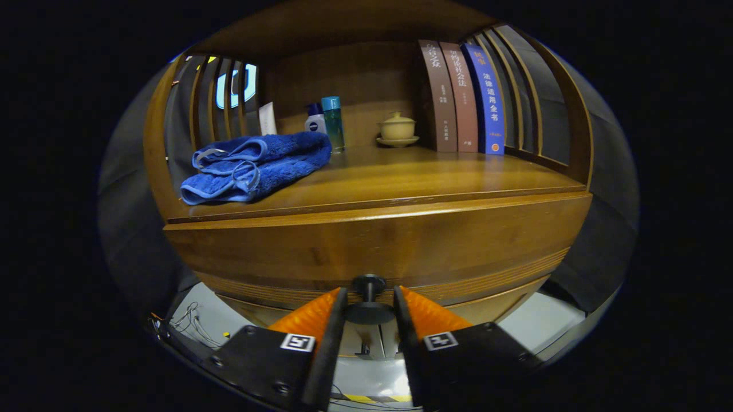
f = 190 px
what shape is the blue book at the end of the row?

It's a tall, thick rectangular block standing upright.

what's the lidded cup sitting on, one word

Saucer

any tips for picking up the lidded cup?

Keep it upright and grip the body gently so the loose lid doesn't fall off.

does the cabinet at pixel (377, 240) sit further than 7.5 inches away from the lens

No.

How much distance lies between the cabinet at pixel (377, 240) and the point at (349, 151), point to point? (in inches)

11.1 inches.

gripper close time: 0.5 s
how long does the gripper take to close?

0.5 s

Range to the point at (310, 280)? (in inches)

5.1 inches.

